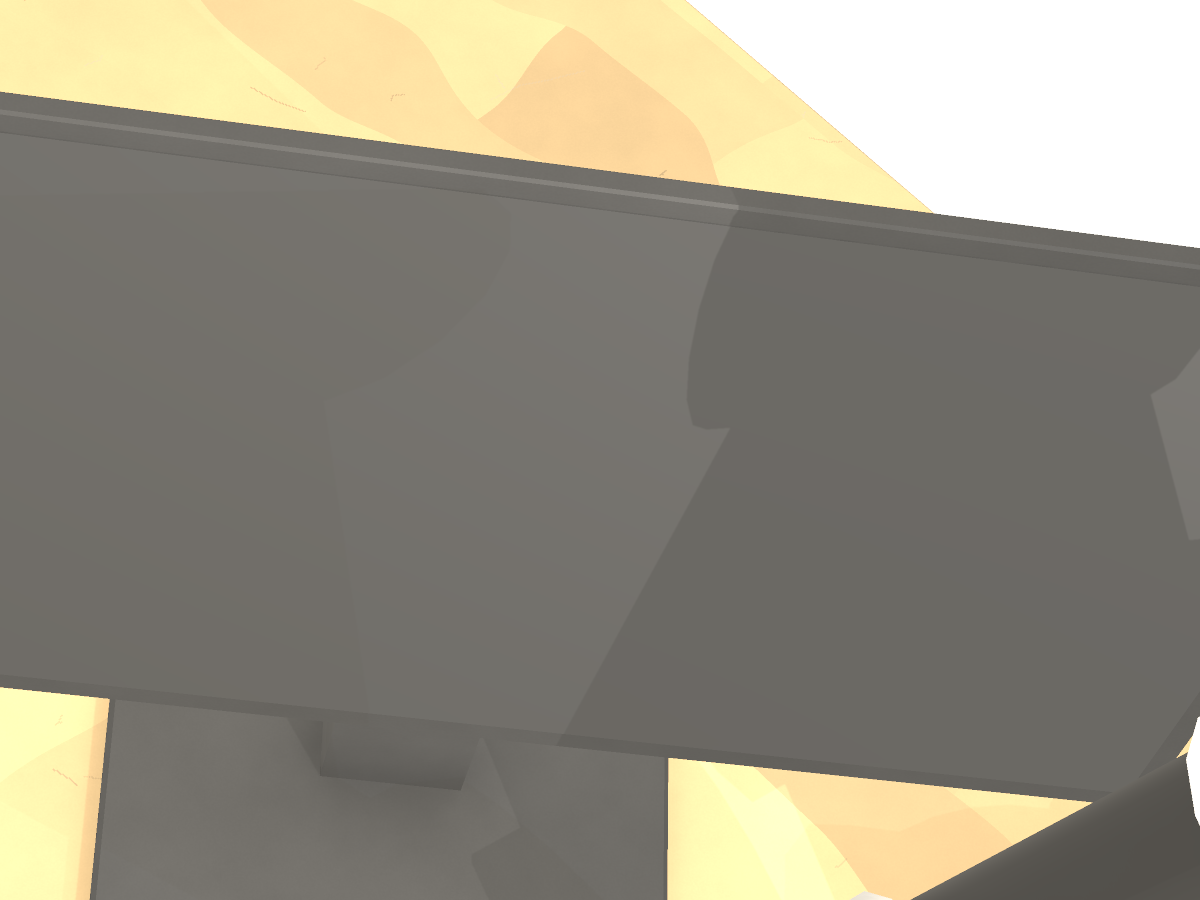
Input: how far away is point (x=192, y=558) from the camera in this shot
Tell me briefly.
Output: Roughly 1.24 m.
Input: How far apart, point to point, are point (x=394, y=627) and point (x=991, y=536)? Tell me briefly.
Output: About 0.21 m.
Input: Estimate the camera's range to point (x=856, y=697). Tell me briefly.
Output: About 1.32 m.
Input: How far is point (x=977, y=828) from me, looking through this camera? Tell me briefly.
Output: About 1.46 m.
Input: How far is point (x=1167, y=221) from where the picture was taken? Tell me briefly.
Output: 2.65 m or so.
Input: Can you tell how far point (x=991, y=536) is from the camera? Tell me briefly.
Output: It's roughly 1.22 m from the lens.
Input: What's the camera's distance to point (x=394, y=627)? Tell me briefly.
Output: It's 1.28 m away.
